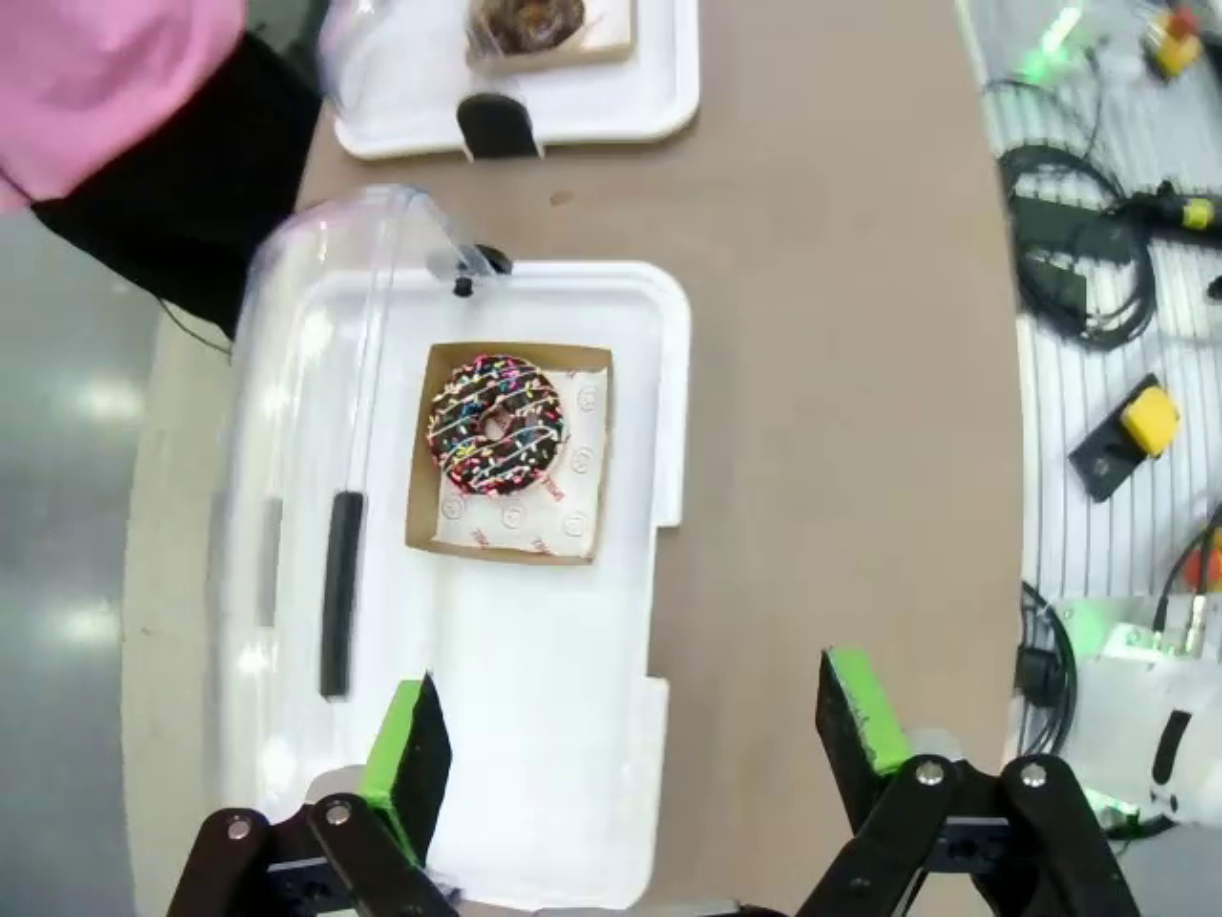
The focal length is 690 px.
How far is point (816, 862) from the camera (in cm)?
41.8
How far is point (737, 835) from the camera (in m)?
0.43
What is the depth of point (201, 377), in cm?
158.5
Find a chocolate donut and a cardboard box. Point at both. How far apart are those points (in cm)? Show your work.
Chocolate donut: at (506, 390), depth ≈ 44.2 cm
Cardboard box: at (554, 358), depth ≈ 46.4 cm
Offset in the image plane ≈ 3.8 cm
Depth offset = 46.4 - 44.2 = 2.2 cm
Straight-line distance = sqrt(offset in the image plane^2 + depth offset^2) = sqrt(3.8^2 + 2.2^2) = 4.4 cm
